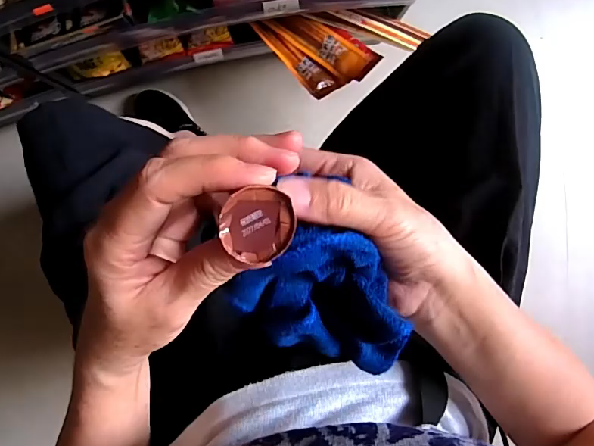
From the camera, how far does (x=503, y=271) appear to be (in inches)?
14.66

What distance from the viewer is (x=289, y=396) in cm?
29.0

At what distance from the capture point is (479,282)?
0.840 ft

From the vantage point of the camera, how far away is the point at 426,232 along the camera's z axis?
0.237 m

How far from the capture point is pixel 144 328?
0.659 feet

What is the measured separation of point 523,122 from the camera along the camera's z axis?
396mm

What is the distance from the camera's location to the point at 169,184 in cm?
16.5

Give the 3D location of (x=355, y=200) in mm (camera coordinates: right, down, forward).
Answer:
(28, -11, 221)

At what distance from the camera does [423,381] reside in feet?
0.982

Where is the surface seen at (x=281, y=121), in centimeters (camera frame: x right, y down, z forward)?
(-2.8, -20.9, 94.9)

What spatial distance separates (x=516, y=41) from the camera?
410 mm
